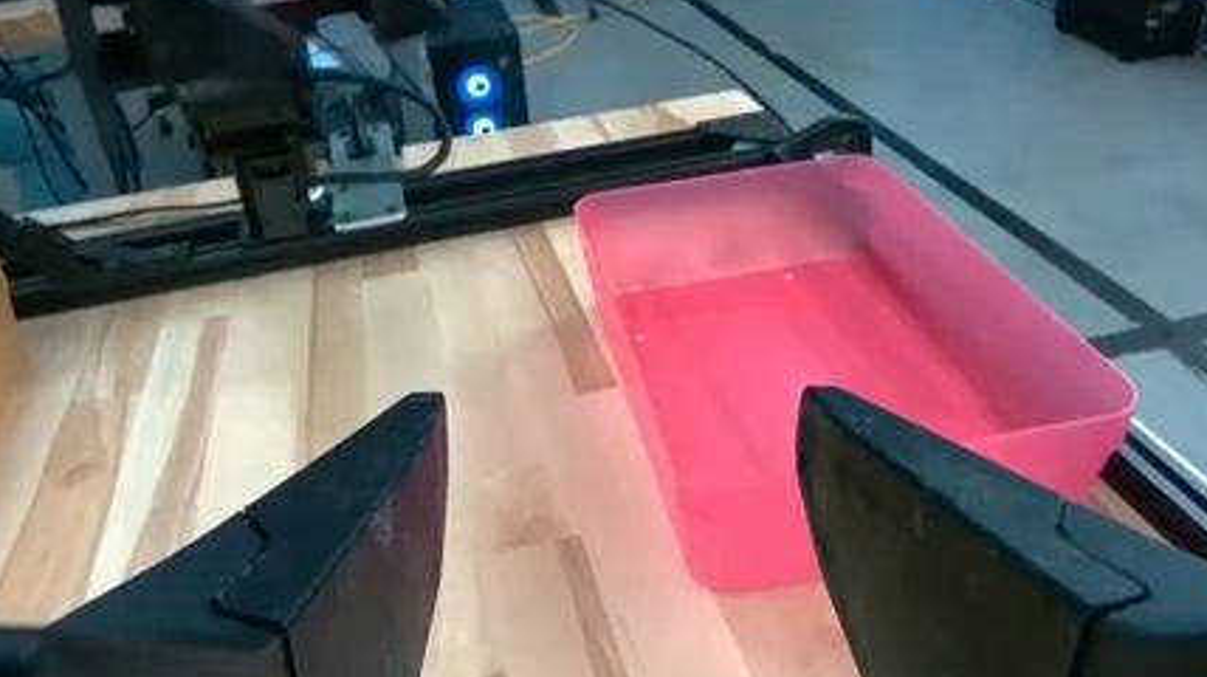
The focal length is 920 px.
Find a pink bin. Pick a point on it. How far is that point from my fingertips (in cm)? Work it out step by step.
Where the fingertips would meet: pixel (648, 450), depth ≈ 10.9 cm
Pink bin: pixel (788, 277), depth ≈ 60.3 cm
Forward = object depth - fingertip depth = 60.3 - 10.9 = 49.4 cm
Right of the fingertips ≈ 14.0 cm
Down from the fingertips ≈ -2.9 cm
Distance = √(forward² + right² + down²) = √(49.4² + 14.0² + (-2.9)²) = 51.4 cm
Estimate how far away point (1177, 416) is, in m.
1.54
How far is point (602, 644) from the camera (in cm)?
37.3
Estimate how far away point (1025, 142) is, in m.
2.46
